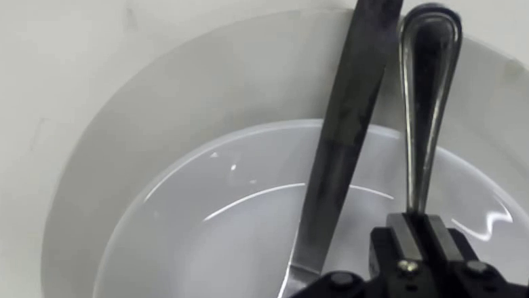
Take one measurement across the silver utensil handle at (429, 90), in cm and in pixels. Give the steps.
Actual size ≈ 6.6 cm
Edge pixels: (425, 208), (432, 4)
Apparent size = sqrt((432 - 425)^2 + (208 - 4)^2) = 204 px
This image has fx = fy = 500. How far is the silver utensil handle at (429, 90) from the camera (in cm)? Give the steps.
Distance = focal length * actual size / apparent size = 500 * 6.6 / 204 = 16.2 cm
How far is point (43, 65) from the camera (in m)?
0.212
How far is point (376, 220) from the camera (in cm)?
19.5
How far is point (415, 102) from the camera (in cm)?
15.6
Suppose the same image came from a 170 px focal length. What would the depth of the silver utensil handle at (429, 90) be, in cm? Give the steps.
Distance = focal length * actual size / apparent size = 170 * 6.6 / 204 = 5.5 cm
